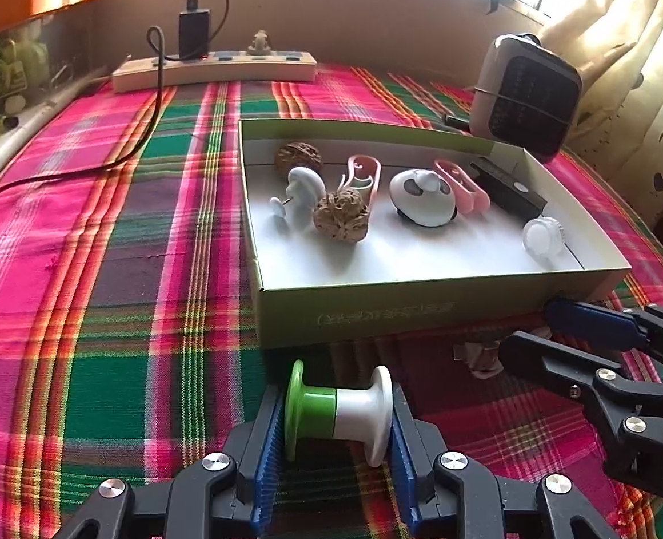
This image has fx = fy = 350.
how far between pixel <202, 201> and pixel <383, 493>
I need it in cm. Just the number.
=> 18.0
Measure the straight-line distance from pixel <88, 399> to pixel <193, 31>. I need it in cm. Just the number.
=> 41.0
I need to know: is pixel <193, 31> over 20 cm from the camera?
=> yes
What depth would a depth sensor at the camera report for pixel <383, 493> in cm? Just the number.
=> 10.5
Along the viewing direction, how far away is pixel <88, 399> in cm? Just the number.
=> 10.8
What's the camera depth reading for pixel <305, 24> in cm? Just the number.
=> 48.6
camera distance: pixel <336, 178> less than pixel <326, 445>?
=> no
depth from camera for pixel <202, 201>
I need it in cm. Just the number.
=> 19.9
